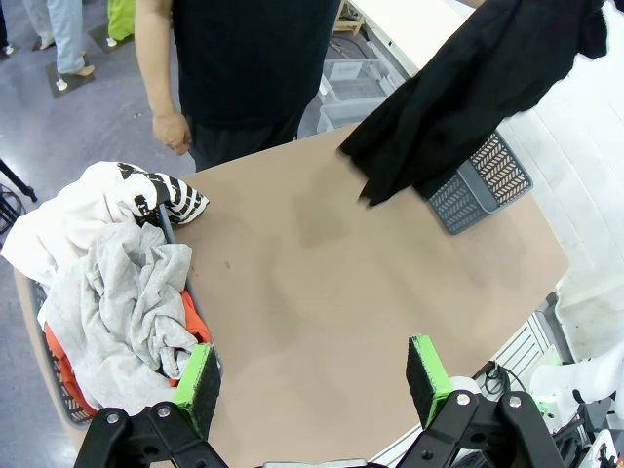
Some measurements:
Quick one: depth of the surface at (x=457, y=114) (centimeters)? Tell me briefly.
Close to 37.6 centimeters.
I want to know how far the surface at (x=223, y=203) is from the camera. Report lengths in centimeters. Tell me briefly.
Roughly 62.0 centimeters from the viewpoint.
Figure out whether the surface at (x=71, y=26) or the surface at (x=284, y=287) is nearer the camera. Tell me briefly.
The surface at (x=284, y=287) is nearer.
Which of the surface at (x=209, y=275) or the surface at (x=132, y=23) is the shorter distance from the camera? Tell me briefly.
That's the surface at (x=209, y=275).
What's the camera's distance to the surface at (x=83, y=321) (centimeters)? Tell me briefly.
It's about 33.9 centimeters away.
